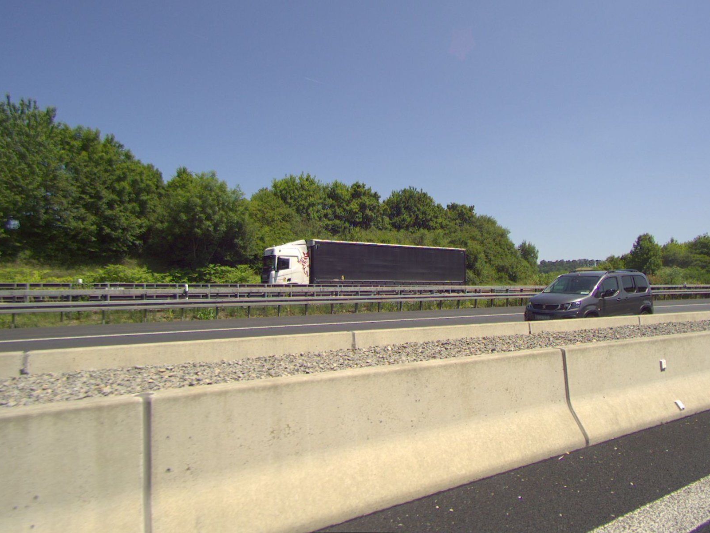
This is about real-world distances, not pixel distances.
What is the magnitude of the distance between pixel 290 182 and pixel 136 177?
55.4ft

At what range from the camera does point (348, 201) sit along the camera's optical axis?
5369cm

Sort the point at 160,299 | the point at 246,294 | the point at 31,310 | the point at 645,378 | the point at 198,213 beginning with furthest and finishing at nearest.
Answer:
1. the point at 198,213
2. the point at 246,294
3. the point at 160,299
4. the point at 31,310
5. the point at 645,378

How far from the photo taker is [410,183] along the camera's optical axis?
59.3m

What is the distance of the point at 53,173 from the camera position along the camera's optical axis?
900 cm

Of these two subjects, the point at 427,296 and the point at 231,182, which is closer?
the point at 427,296

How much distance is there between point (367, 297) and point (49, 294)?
14.1m

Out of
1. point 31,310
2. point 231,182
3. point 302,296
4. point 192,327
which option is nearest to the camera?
point 31,310

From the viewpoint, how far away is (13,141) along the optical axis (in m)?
33.6

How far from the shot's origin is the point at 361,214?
53395 mm

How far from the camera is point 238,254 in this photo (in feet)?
130

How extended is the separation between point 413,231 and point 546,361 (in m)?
50.5

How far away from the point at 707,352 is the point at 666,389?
129 centimetres

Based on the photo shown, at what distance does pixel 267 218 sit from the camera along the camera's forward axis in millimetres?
45697

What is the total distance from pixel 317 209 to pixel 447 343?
46.0m

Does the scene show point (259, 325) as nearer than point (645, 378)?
No

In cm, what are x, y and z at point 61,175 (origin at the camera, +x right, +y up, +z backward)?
(-603, 179, -901)

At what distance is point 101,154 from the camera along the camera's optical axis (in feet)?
117

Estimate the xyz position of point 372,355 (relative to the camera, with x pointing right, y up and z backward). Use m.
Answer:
(0.19, -0.96, -4.90)

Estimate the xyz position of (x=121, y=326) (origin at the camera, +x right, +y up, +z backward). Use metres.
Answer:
(-7.08, -1.75, -13.25)

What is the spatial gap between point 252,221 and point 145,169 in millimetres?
10284

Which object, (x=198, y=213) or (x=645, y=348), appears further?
(x=198, y=213)

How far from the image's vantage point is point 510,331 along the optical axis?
7318 millimetres
